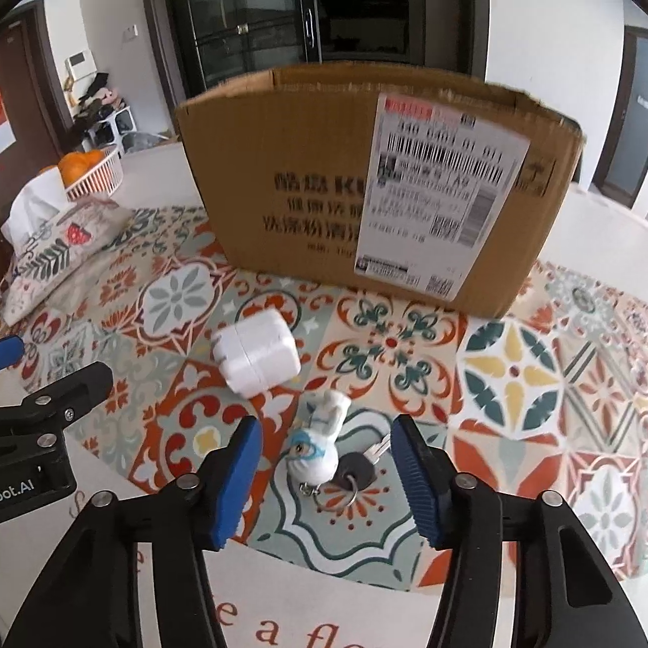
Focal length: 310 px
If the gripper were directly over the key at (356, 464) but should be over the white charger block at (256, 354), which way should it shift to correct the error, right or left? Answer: left
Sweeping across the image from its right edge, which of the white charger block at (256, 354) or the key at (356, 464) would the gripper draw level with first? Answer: the key
